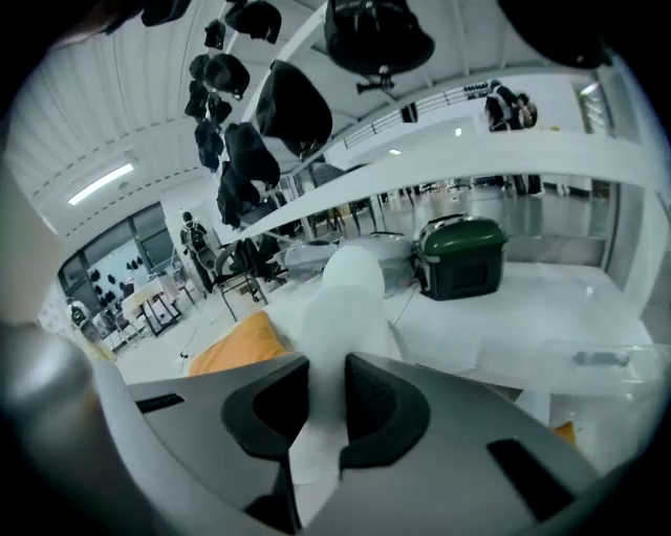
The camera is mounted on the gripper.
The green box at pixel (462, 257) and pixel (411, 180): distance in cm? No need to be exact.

36

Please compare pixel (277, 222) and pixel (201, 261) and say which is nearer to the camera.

pixel (277, 222)

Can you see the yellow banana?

No.

